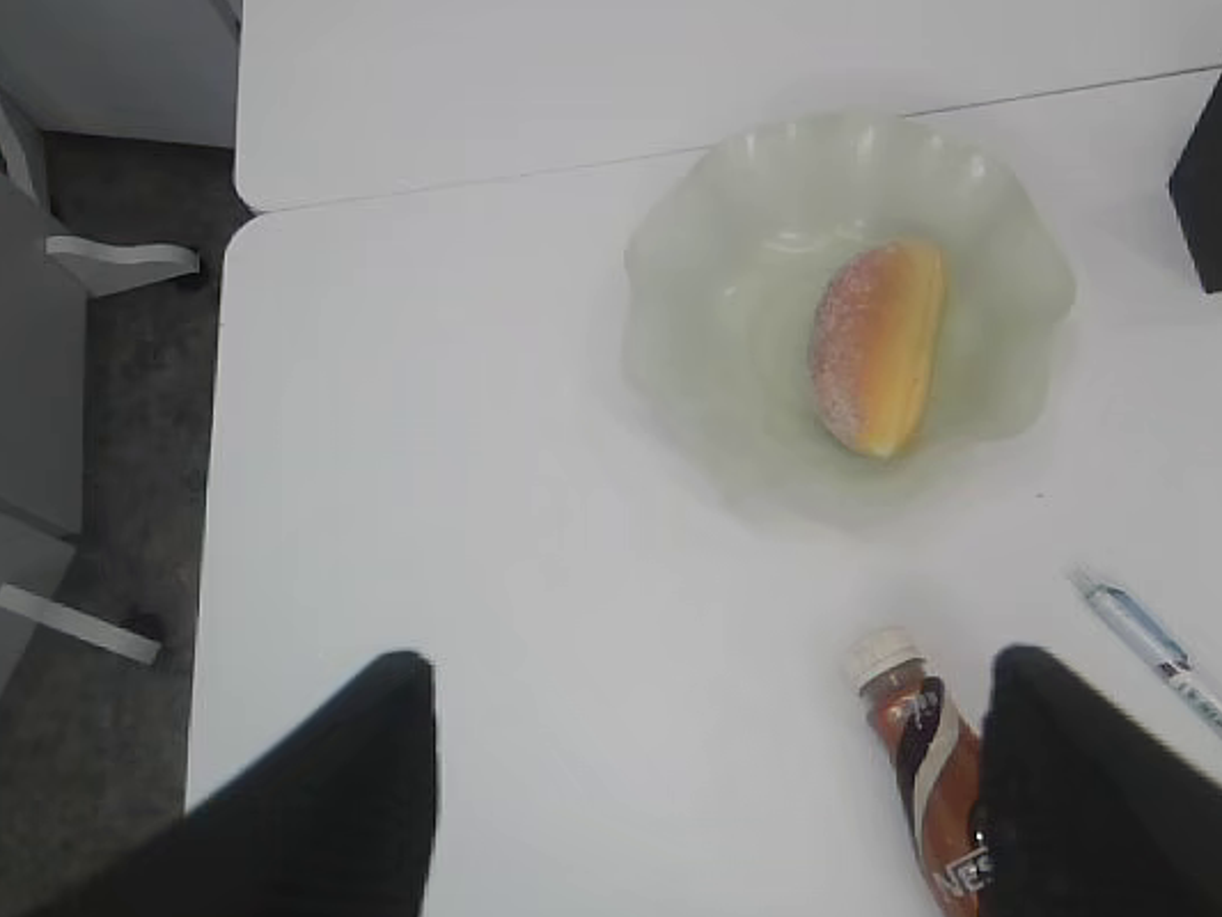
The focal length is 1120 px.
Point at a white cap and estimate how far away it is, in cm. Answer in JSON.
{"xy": [886, 647], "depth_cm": 49.8}
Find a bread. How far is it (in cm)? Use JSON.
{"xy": [872, 354], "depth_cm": 53.0}
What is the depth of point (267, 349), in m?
0.64
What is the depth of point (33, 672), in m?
1.38
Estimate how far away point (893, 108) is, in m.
0.66
